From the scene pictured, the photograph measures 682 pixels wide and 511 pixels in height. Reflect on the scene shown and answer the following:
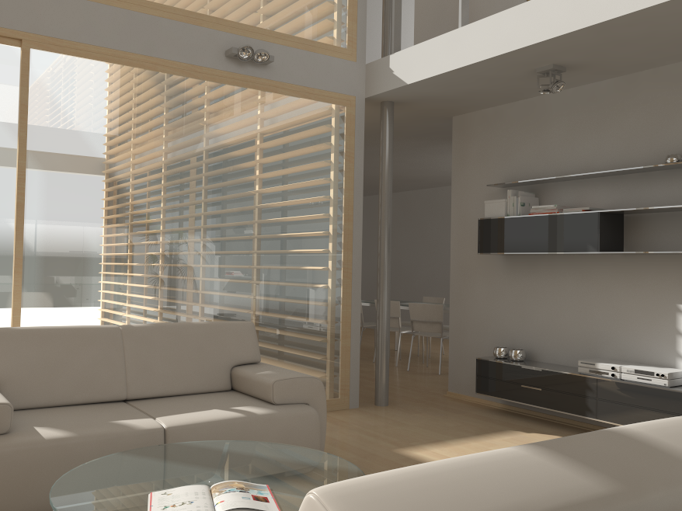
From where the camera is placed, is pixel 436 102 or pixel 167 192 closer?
pixel 167 192

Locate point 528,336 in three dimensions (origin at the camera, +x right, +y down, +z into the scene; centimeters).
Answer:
(159, 69, 587)

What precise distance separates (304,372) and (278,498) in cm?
318

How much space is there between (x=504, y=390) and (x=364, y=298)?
8.51 meters

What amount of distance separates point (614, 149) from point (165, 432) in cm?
385

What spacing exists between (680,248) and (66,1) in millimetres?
4524

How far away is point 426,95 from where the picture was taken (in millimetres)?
5880

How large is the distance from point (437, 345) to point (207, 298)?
6.56m

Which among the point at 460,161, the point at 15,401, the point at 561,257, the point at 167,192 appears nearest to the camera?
the point at 15,401

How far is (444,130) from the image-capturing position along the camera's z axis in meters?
7.34

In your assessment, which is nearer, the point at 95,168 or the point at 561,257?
the point at 95,168

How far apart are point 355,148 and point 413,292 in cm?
721

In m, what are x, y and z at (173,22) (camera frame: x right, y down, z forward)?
(-1.23, -1.71, 5.03)

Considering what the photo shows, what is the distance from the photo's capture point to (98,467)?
2.81 meters

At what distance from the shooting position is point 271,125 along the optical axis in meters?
5.50

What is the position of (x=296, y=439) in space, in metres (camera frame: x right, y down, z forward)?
(-0.25, 1.01, 3.79)

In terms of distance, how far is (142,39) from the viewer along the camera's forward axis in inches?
193

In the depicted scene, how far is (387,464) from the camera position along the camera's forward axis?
4.26 meters

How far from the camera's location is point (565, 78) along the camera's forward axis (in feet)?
17.3

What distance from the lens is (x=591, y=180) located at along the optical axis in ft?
17.7

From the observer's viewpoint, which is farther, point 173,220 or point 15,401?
point 173,220

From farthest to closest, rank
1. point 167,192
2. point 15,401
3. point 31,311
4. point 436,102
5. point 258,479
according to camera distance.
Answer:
point 436,102 → point 167,192 → point 31,311 → point 15,401 → point 258,479

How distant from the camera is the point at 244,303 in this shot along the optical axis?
5.36 meters
